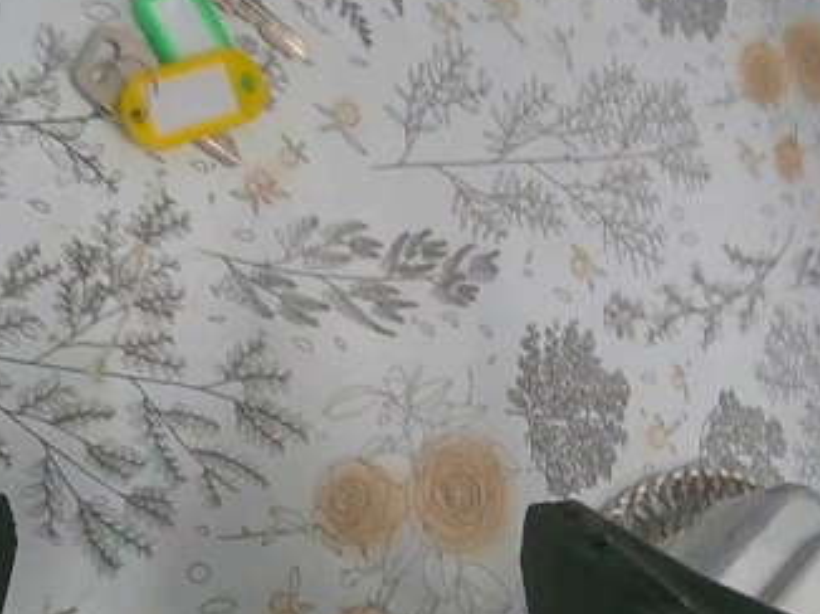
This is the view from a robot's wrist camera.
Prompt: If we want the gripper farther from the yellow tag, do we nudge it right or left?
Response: Right

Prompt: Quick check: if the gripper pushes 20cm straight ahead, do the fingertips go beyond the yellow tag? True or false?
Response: True

